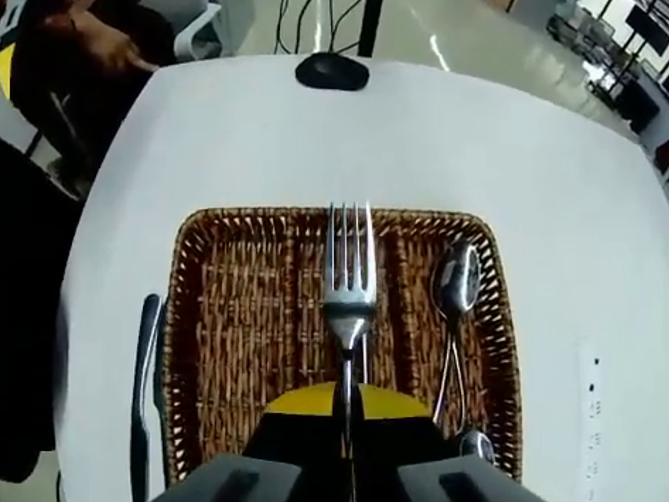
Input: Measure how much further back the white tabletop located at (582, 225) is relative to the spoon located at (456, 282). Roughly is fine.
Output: approx. 9 centimetres
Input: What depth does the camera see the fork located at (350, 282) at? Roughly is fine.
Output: approx. 14 centimetres
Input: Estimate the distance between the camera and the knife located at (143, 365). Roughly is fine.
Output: approx. 21 centimetres
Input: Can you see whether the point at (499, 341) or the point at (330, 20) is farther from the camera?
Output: the point at (330, 20)
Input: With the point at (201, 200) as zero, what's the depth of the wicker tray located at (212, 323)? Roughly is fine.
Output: approx. -5 centimetres
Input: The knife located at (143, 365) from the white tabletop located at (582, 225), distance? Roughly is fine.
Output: approx. 55 centimetres
